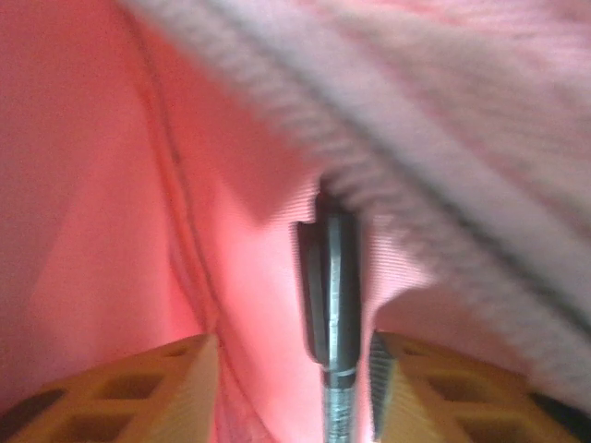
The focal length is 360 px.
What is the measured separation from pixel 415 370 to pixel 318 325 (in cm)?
2.6

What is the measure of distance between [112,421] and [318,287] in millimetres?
48

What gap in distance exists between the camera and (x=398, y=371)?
0.071 m

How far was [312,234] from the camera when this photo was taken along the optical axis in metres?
0.083

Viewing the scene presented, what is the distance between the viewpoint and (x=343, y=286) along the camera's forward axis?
0.084 m

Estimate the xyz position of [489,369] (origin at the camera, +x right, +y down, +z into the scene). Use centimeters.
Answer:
(3.8, 2.9, 7.1)

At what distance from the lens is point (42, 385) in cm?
6.9

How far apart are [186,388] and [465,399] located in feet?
0.176

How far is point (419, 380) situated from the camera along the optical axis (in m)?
0.068

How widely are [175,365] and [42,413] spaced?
0.023 m

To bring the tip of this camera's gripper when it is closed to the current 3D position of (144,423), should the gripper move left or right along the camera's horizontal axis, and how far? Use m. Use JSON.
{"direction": "left", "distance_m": 0.023}

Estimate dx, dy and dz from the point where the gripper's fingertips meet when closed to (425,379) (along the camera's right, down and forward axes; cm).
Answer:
(2.5, -0.3, -2.5)

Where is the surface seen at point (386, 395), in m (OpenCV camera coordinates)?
(0.020, 0.037, 0.076)

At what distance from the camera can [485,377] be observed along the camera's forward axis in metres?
0.068

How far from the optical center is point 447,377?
0.234 ft

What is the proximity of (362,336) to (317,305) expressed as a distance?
14mm

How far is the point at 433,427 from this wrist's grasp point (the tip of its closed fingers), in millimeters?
45

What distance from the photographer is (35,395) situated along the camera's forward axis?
63 millimetres

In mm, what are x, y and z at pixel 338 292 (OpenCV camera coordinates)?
(11, 17, 85)

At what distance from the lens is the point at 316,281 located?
0.086m
